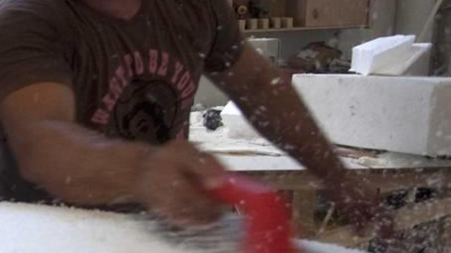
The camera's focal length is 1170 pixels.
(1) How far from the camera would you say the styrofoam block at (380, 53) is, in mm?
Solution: 3855 mm
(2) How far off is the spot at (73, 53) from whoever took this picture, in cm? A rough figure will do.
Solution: 247 cm
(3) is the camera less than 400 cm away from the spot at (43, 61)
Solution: yes
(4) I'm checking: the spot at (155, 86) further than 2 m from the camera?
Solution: yes
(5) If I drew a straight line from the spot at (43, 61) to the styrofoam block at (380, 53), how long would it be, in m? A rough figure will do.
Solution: 1.79 m
